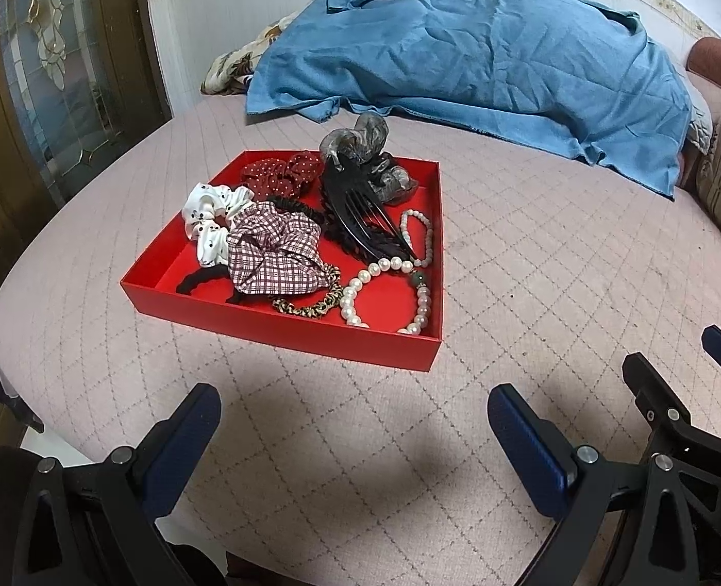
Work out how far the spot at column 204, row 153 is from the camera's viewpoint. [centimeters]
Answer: 44.3 cm.
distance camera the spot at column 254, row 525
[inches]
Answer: 5.1 in.
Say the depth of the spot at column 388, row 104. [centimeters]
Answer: 55.4 cm.
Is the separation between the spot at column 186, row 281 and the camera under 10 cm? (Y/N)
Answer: N.
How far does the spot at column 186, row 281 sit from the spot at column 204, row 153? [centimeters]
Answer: 33.1 cm.
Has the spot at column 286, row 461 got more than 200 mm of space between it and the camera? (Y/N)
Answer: N.
